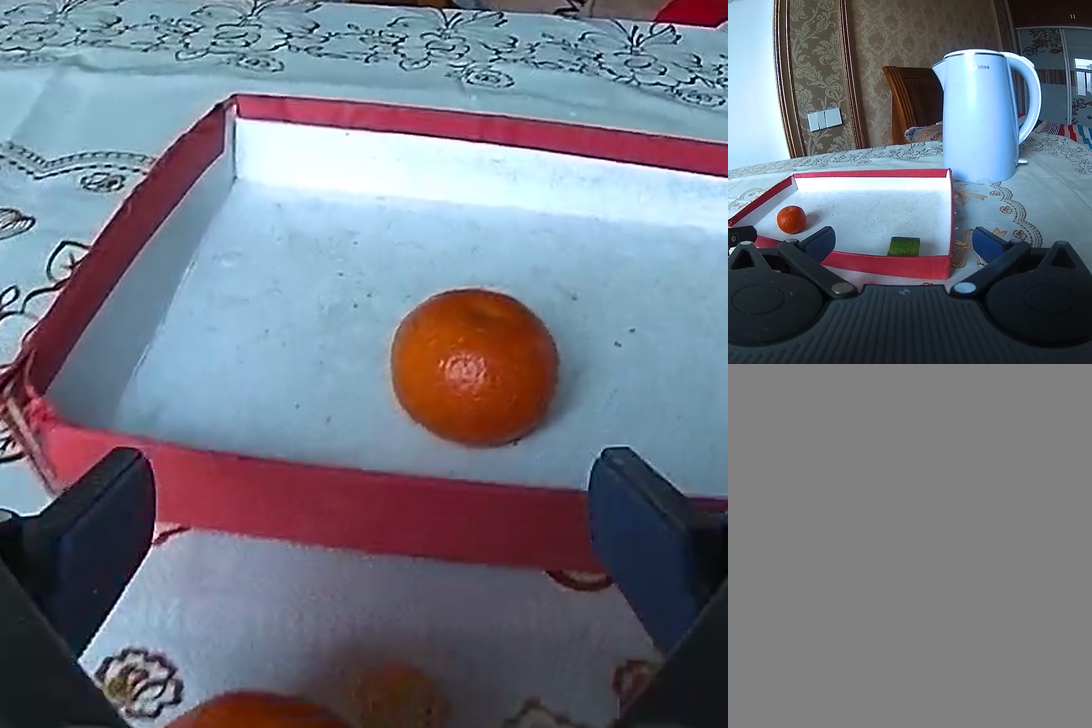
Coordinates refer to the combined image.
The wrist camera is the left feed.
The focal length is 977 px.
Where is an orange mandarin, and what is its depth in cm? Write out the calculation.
Pixel: (475, 366)
Endpoints: (391, 367), (558, 367)
Apparent size = 558 - 391 = 167 px
Actual size ~ 4.3 cm
Depth = focal length * actual size / apparent size = 977 * 4.3 / 167 = 25.2 cm
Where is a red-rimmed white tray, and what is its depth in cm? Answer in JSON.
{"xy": [345, 500], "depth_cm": 20.1}
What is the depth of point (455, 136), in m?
0.37
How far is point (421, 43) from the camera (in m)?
0.57
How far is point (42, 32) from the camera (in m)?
0.55
